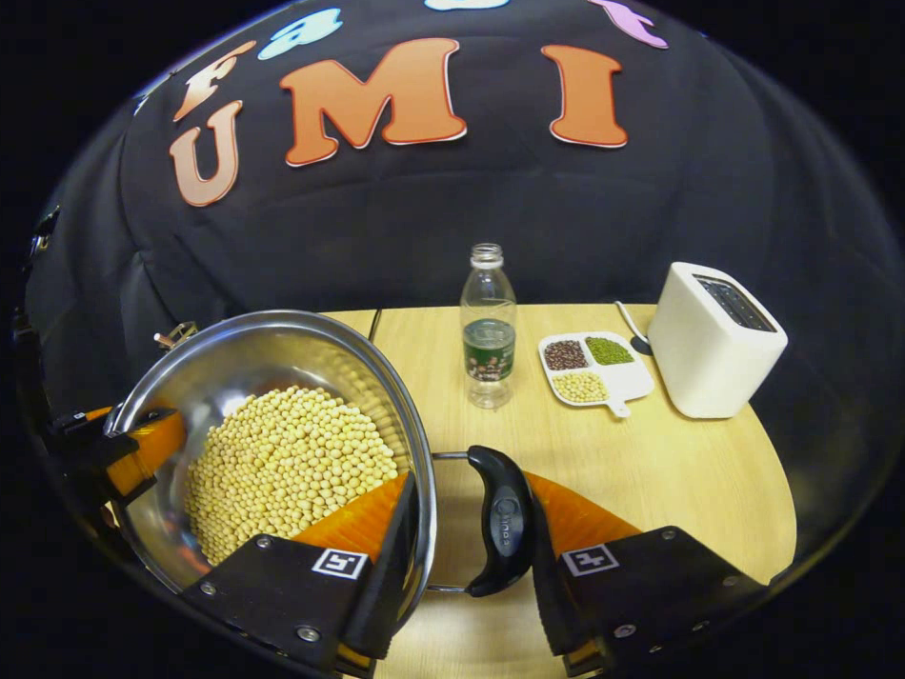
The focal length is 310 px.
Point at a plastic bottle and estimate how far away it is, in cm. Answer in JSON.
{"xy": [490, 301], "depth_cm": 29.3}
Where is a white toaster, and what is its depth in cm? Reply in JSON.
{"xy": [718, 339], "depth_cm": 24.6}
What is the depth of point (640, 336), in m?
0.48
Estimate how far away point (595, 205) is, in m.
0.51
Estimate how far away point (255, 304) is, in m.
0.68
